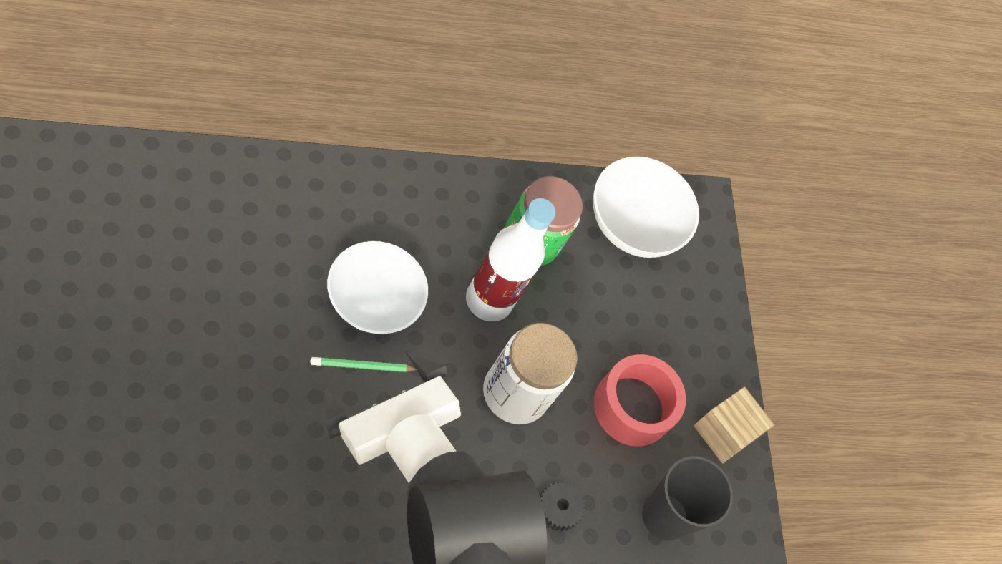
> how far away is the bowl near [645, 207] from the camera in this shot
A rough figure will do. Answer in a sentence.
The bowl near [645, 207] sits 175 centimeters from the camera.
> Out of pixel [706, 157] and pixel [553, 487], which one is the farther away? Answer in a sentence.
Of pixel [706, 157] and pixel [553, 487], the camera is farther from pixel [706, 157].
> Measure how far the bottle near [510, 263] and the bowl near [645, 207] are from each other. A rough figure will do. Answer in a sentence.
The bottle near [510, 263] and the bowl near [645, 207] sit about 32 centimeters from each other.
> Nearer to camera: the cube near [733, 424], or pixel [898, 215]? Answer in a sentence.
In this photo, of the cube near [733, 424] and pixel [898, 215], the one closer to the camera is the cube near [733, 424].
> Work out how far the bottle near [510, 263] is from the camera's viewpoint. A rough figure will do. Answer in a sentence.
The distance from the camera to the bottle near [510, 263] is 150 centimeters.
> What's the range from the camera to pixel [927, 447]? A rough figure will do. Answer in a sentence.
Pixel [927, 447] sits 246 centimeters from the camera.
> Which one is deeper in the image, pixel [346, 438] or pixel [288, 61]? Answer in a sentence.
Comparing how far pixel [288, 61] and pixel [346, 438] are from the camera, the farther is pixel [288, 61].
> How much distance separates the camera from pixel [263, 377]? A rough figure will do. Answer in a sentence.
The picture puts pixel [263, 377] at a depth of 153 centimeters.
